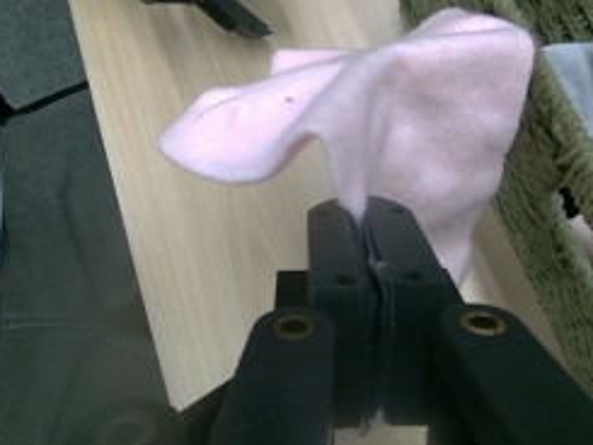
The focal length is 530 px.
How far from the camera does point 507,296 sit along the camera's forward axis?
0.251 m

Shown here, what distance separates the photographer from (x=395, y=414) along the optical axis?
0.083m

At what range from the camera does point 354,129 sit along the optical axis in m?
0.105

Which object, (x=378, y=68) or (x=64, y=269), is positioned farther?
(x=64, y=269)

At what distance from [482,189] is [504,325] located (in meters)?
0.073

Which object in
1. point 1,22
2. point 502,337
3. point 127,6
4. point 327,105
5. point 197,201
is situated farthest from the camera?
point 1,22

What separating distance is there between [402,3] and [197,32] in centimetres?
12.7

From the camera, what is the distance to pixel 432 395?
79 millimetres

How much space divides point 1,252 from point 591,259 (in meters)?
0.404

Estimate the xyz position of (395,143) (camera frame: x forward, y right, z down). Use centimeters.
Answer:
(12.6, 2.4, -1.9)

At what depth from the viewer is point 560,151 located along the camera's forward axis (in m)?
0.156

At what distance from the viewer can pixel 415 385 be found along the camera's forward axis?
8.2cm

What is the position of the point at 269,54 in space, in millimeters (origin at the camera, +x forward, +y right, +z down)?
(311, -16, -100)

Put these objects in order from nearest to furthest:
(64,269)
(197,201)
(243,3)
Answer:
(197,201)
(243,3)
(64,269)

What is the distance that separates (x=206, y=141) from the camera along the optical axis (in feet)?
0.411

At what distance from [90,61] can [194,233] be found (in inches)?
5.61

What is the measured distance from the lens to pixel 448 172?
0.134 metres

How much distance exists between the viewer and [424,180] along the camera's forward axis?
134 millimetres

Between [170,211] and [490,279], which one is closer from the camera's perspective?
[490,279]

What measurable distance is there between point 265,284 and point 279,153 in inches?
7.05

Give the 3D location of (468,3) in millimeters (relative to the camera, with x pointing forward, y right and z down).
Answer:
(186, 62, -79)
